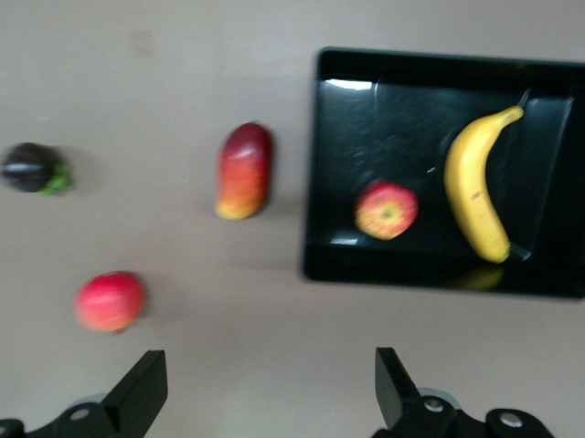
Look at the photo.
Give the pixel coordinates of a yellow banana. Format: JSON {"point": [475, 182]}
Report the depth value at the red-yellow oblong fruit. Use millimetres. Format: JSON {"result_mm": 409}
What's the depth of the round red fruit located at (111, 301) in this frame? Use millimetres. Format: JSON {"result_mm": 459}
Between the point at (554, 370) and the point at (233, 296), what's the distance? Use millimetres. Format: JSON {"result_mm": 488}
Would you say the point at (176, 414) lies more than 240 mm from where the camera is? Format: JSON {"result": true}
